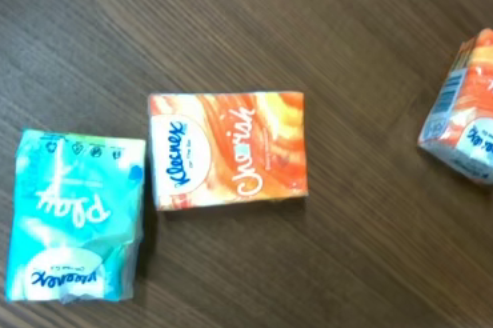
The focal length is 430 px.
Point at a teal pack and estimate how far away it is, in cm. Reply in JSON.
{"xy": [79, 171], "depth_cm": 17.4}
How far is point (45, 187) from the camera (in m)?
0.170
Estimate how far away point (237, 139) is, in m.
0.198
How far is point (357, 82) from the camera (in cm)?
24.7
